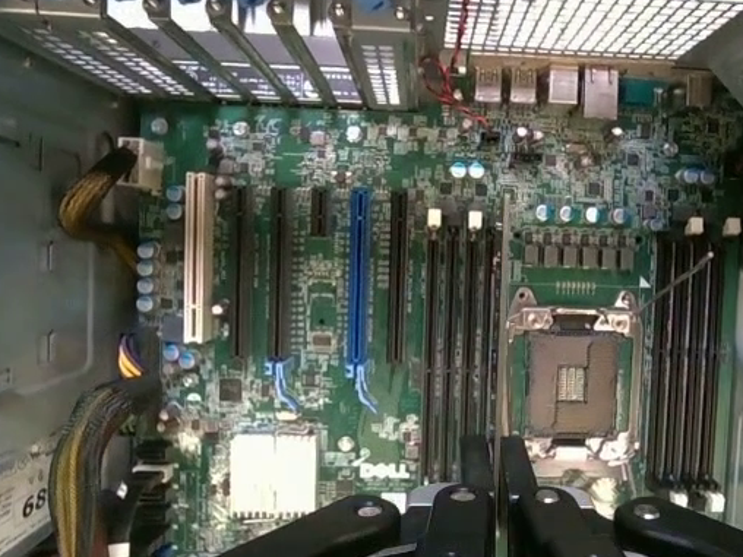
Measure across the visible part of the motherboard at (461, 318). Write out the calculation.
Actual span: about 30.9 cm
Edge pixels: (154, 336), (732, 304)
Span in the image = sqrt((732 - 154)^2 + (336 - 304)^2) = 579 px
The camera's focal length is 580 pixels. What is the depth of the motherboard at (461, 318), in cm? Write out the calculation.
Distance = focal length * actual span / span in the image = 580 * 30.9 / 579 = 31.0 cm
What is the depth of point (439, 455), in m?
0.308
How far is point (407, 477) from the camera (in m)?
0.311
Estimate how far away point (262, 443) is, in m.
0.301
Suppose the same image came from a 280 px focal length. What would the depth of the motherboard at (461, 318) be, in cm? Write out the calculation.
Distance = focal length * actual span / span in the image = 280 * 30.9 / 579 = 14.9 cm
